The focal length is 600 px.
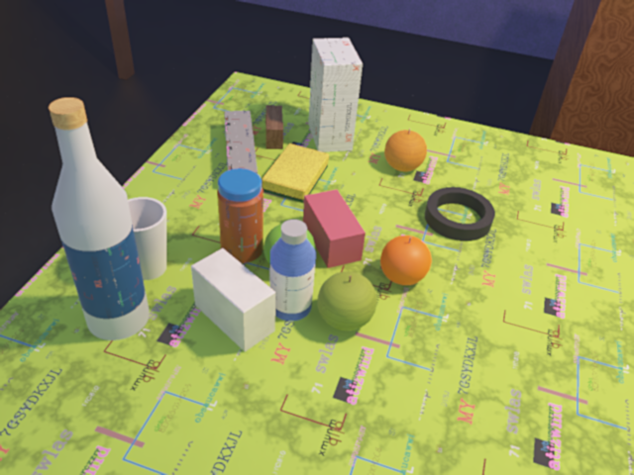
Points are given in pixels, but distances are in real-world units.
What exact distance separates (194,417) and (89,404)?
11.8 cm

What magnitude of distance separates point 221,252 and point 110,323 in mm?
155

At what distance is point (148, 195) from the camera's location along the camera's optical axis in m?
0.949

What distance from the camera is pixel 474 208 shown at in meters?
0.965

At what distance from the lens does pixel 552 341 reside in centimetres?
77.5

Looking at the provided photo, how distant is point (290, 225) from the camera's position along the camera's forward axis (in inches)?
27.92

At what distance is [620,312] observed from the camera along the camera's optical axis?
2.692 ft

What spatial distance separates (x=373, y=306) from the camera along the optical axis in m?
0.742

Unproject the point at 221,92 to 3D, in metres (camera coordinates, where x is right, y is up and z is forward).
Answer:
(-0.191, 0.290, 1.204)

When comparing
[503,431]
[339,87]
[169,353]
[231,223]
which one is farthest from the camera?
[339,87]

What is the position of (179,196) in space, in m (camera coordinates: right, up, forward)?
(-0.216, 0.065, 0.952)

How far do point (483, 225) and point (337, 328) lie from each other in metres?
0.305

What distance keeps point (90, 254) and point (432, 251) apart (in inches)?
18.89

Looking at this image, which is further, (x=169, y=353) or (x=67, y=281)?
(x=67, y=281)

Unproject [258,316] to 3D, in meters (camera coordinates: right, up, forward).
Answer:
(-0.070, -0.093, 0.713)

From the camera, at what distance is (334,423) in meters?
0.670

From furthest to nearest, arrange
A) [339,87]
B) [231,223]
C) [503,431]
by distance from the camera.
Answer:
[339,87] → [231,223] → [503,431]

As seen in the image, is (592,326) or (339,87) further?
(339,87)

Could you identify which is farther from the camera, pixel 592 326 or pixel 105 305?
pixel 592 326

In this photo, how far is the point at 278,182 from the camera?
37.41 inches

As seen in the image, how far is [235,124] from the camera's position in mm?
1050

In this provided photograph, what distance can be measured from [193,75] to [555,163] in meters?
2.116

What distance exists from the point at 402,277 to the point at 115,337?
0.372m
